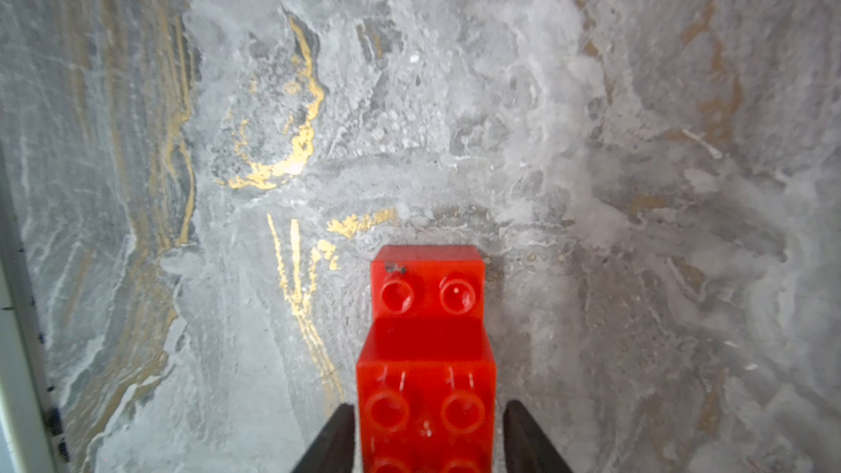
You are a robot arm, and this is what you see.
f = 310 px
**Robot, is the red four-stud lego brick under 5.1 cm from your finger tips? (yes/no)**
Yes

